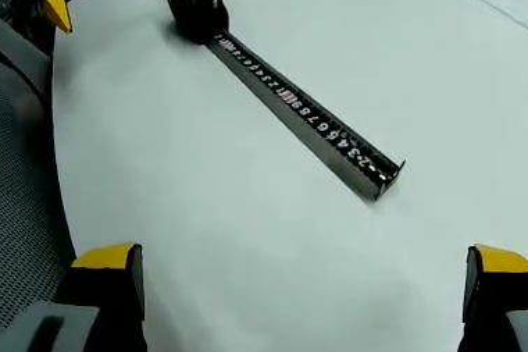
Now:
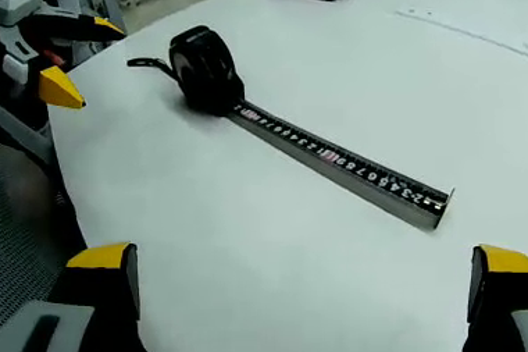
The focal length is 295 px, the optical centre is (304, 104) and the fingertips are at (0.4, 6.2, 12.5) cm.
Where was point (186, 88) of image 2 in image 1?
[176, 13]
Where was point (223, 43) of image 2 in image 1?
out of view
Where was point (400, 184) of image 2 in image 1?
[350, 142]
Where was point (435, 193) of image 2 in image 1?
[384, 161]
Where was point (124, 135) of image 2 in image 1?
[113, 55]
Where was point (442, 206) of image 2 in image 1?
[388, 177]
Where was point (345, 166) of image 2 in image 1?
[299, 110]
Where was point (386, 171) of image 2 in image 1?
[340, 125]
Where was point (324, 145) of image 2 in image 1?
[286, 85]
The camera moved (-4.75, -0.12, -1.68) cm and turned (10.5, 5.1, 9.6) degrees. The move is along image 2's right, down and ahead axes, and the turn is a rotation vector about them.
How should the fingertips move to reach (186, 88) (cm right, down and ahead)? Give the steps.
In image 1: (176, 13)
Lens distortion: too large to triangulate
Estimated depth ≈ 31.6 cm
Right of the camera ≈ -13.4 cm
Down from the camera ≈ -1.8 cm
From the fingertips = (right, down, depth) − fingertips = (-13.4, -1.8, 31.6) − (0.4, 6.2, 12.5) = (-13.8, -8.0, 19.1) cm
Between the fingers? no
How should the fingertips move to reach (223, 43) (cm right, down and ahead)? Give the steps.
In image 1: out of view, so can't triangulate
Estimated depth ≈ 28.8 cm
Right of the camera ≈ -8.3 cm
Down from the camera ≈ -6.1 cm
From the fingertips = (right, down, depth) − fingertips = (-8.3, -6.1, 28.8) − (0.4, 6.2, 12.5) = (-8.7, -12.3, 16.3) cm
Between the fingers? no
